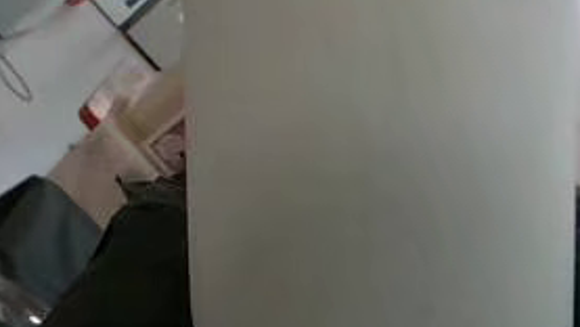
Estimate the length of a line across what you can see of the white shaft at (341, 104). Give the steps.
Actual size: about 2.9 cm
Endpoints: (189, 104), (572, 104)
Size in the image = 572 - 189 = 383 px
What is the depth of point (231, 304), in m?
0.06
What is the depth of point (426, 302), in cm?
5.9
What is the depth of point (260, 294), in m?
0.06
